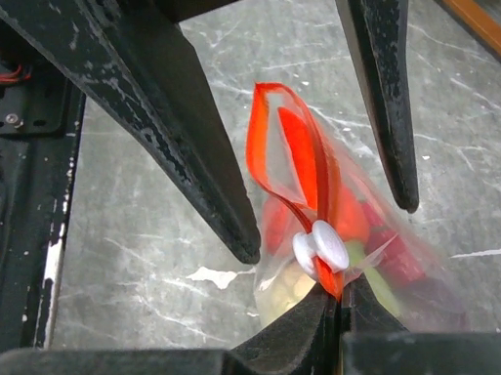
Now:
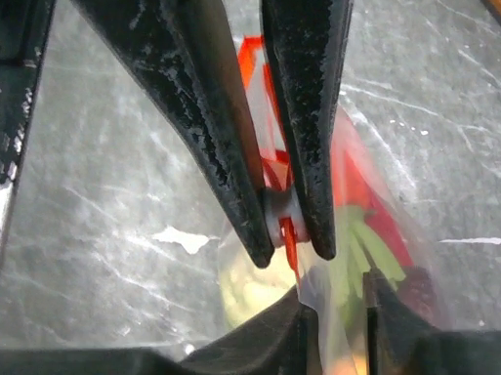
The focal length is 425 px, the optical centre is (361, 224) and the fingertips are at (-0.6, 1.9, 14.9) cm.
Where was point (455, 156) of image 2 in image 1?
[457, 176]
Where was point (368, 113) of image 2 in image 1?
[372, 145]
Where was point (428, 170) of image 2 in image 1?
[433, 192]
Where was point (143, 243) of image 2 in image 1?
[178, 283]
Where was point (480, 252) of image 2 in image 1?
[490, 263]
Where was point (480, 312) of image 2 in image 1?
[496, 320]
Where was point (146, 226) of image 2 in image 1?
[180, 267]
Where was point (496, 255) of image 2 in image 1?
out of view
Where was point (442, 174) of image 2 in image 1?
[447, 194]
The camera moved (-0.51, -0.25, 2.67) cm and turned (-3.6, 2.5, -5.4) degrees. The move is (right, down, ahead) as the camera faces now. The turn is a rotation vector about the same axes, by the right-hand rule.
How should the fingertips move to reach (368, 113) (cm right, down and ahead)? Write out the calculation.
Match in image 1: (372, 145)
Lens distortion: small
Without the rotation = (372, 145) rotated by (3.6, -2.5, 5.4) degrees = (362, 118)
Disparity in x = 362 - 368 = -6 px, too small to triangulate
Depth by eye ~ 38.1 cm
Right of the camera = (x - centre x) * depth / focal length = (368 - 361) * 38.1 / 425 = 0.6 cm
Down from the camera = (y - centre y) * depth / focal length = (113 - 224) * 38.1 / 425 = -10.0 cm
From the fingertips = (right, down, depth) - fingertips = (0.6, -10.0, 38.1) - (-0.6, 1.9, 14.9) = (1.2, -11.9, 23.2) cm
Between the fingers? no
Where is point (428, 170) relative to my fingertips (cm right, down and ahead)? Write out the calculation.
Match in image 1: (433, 192)
Lens distortion: small
Without the rotation = (433, 192) rotated by (3.6, -2.5, 5.4) degrees = (418, 171)
Disparity in x = 418 - 428 = -10 px
Pixels from centre = 418 - 361 = 57 px
Depth = (focal length * move right - pixels from centre * move ahead) / disparity = (425 * (-0.51) - 57 * 2.67) / (-10) = (-216.75 - 152.19) / (-10) = -368.94 / (-10) = 36.9 cm
Right of the camera = (x - centre x) * depth / focal length = (428 - 361) * 36.9 / 425 = 5.8 cm
Down from the camera = (y - centre y) * depth / focal length = (170 - 224) * 36.9 / 425 = -4.7 cm
From the fingertips = (right, down, depth) - fingertips = (5.8, -4.7, 36.9) - (-0.6, 1.9, 14.9) = (6.4, -6.6, 22.0) cm
Between the fingers? no
